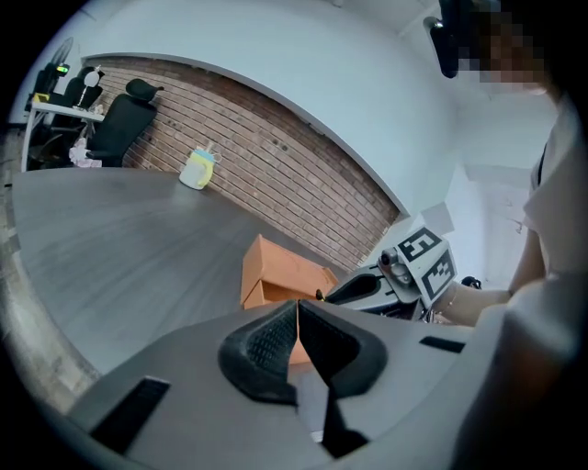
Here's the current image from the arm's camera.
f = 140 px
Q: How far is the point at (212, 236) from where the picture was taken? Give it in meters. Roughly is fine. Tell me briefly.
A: Maybe 0.33 m.
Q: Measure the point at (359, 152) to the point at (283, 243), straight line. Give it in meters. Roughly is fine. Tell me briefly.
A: Approximately 0.72 m.
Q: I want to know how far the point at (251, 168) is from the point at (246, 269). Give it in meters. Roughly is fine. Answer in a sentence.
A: My estimate is 0.75 m.
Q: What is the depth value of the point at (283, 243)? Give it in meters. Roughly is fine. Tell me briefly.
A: 0.64 m, roughly.
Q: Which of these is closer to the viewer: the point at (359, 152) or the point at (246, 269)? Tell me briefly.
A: The point at (246, 269), it seems.
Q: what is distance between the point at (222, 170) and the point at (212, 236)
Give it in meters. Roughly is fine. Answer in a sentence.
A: It's about 0.66 m.
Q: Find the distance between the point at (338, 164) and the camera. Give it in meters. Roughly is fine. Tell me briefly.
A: About 0.87 m from the camera.
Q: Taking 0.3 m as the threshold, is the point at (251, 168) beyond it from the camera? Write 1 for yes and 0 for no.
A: 1
